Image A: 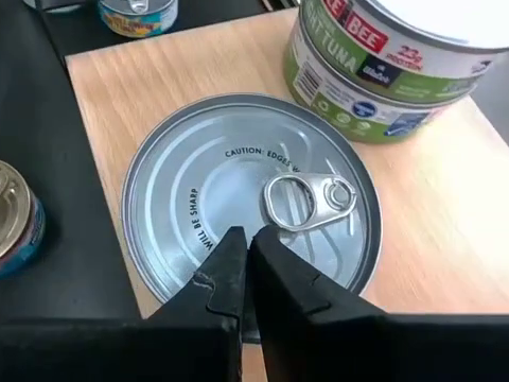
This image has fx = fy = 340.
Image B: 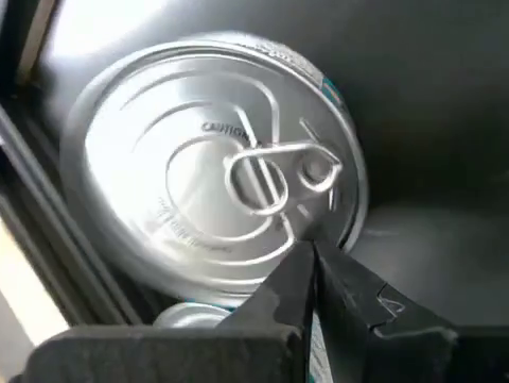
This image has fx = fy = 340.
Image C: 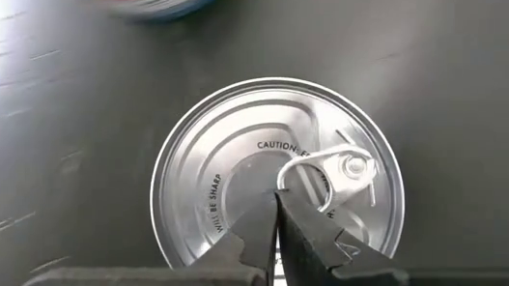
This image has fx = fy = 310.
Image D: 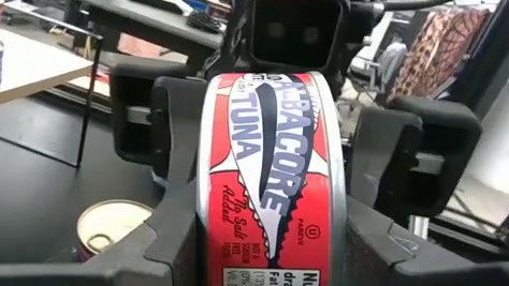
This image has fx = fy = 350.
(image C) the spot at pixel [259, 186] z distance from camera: 4.4 in
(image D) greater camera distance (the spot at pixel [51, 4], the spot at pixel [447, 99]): The spot at pixel [51, 4]
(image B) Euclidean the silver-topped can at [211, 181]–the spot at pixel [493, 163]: 3.7 in
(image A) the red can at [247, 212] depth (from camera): 4.4 in
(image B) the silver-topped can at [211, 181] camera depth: 5.0 in
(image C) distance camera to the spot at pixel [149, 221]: 5.6 in
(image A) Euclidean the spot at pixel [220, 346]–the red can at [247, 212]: 3.1 in
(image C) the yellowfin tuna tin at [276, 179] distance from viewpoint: 4.3 in
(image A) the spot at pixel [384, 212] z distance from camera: 6.1 in
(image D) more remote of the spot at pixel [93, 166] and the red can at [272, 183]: The spot at pixel [93, 166]
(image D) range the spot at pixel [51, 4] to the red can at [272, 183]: 186.7 in
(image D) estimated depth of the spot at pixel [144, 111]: 7.5 in
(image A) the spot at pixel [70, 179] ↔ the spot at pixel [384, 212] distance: 9.6 in
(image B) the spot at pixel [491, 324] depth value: 4.3 in
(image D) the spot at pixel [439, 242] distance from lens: 24.7 in
